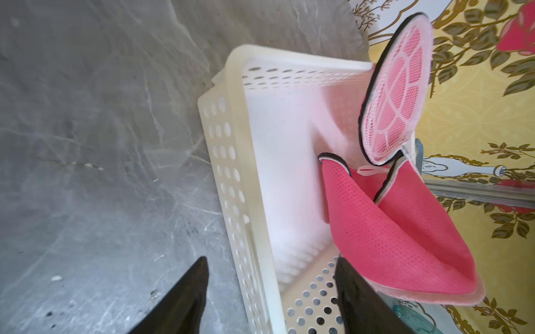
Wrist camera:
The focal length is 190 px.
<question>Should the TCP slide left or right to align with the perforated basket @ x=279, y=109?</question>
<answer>Right</answer>
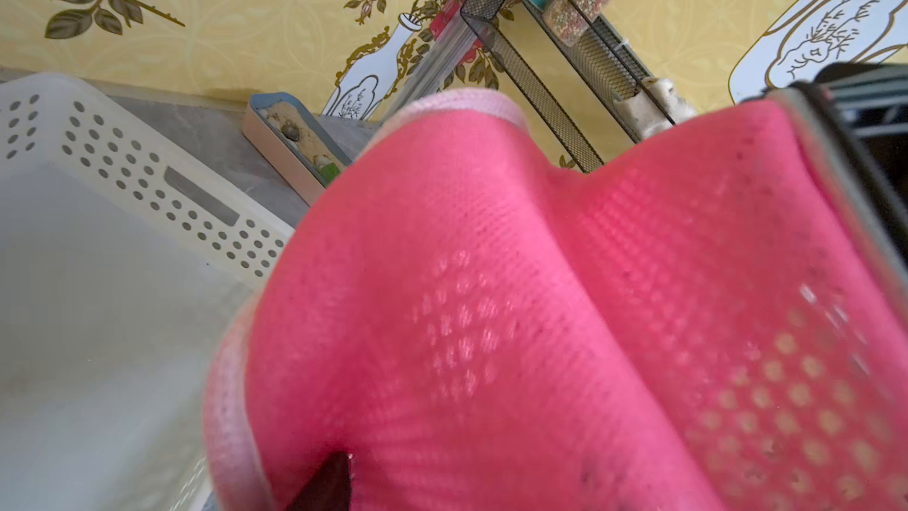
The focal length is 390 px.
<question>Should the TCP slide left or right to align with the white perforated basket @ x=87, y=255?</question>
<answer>Left</answer>
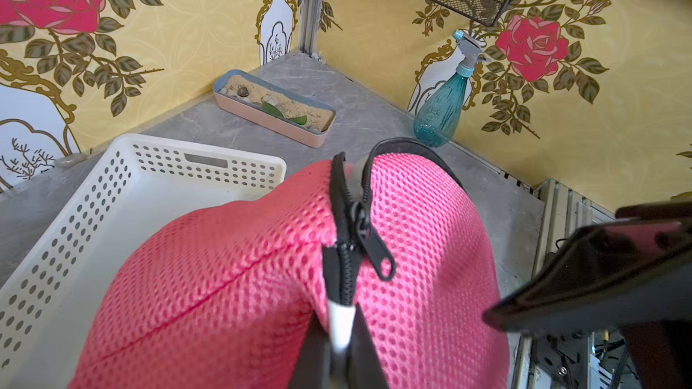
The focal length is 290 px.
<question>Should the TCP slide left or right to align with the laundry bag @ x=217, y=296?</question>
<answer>Left</answer>
